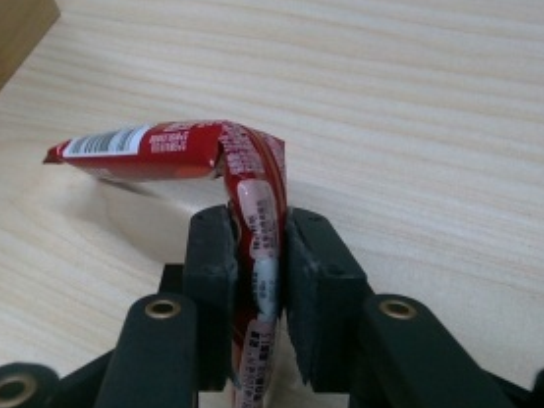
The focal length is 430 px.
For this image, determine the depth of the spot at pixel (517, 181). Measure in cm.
About 14.5 cm

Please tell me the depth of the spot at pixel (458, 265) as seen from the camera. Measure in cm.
About 13.1 cm

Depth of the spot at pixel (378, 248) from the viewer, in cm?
About 13.4 cm

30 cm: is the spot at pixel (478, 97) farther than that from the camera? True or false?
False

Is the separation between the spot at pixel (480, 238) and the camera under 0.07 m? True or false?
False

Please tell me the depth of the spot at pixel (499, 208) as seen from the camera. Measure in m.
About 0.140 m

